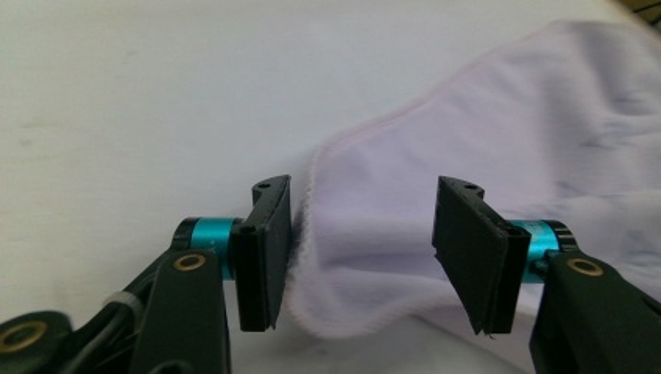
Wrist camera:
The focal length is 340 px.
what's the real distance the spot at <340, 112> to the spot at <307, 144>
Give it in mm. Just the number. 28
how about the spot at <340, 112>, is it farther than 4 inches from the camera yep
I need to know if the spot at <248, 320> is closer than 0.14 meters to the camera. yep
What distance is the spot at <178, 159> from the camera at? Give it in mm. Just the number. 139
